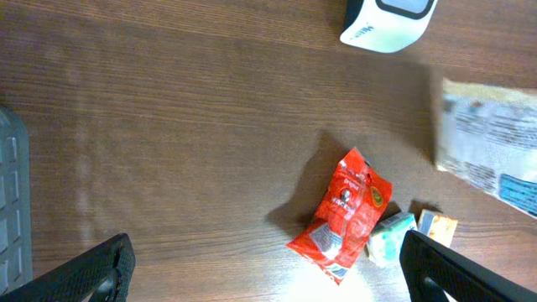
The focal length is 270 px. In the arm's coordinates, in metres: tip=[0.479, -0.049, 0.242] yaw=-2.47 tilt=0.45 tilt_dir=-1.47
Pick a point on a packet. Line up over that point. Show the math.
Packet: at (331, 242)
Where the gripper would land: (218, 161)
Gap right in the picture ≈ 0.135 m
Gap up in the picture ≈ -0.098 m
Picture right, in the arm's axes = (cos(yaw), sin(yaw)) = (cos(-2.47), sin(-2.47)) = (-0.783, -0.622)
Picture up, in the arm's axes = (-sin(yaw), cos(yaw)) = (0.622, -0.783)
Move = gap right × picture right + gap up × picture up = 0.135 × (-0.783, -0.622) + (-0.098) × (0.622, -0.783) = (-0.167, -0.007) m
Goal = tip + move = (0.479, -0.049) + (-0.167, -0.007) = (0.312, -0.056) m
Distance to move = √((-0.167)² + (-0.007)²) = 0.167 m
Lined up already (within 0.02 m)? 0.167 ≥ 0.02, so no
